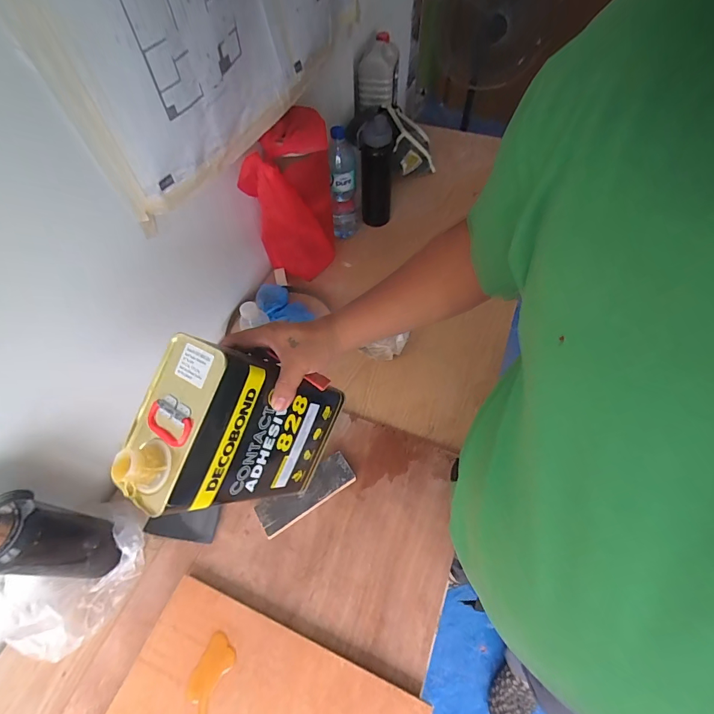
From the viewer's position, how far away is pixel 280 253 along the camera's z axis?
89.5cm

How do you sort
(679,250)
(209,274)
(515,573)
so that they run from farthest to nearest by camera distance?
(209,274), (515,573), (679,250)

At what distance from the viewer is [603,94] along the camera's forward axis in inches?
7.59

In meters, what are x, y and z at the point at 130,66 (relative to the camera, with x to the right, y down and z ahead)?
(-0.271, -0.348, 0.454)

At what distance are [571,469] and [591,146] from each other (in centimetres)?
17.5

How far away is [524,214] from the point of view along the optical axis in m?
0.26

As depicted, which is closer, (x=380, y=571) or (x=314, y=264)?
(x=380, y=571)

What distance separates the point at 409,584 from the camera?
1.989 feet

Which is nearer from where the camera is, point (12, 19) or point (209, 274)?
point (12, 19)

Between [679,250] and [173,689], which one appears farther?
[173,689]

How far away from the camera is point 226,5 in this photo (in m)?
0.54

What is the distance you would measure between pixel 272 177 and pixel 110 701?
828mm

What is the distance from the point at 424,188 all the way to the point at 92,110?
33.55 inches

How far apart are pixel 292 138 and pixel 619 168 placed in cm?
66.1

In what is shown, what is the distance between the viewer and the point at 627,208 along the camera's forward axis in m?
0.18

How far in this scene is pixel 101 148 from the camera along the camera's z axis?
0.49 metres

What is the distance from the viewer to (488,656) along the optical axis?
1046mm

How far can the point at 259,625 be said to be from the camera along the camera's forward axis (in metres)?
0.56

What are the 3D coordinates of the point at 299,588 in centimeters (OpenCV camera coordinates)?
(-9.3, 36.9, 60.5)

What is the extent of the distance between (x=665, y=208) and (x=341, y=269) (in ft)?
2.78

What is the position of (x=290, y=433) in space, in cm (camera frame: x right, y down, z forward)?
(-8.3, 9.5, 47.6)

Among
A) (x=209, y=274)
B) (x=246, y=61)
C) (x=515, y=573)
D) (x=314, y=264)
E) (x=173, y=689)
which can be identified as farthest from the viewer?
(x=314, y=264)

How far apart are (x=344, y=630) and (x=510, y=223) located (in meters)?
0.61
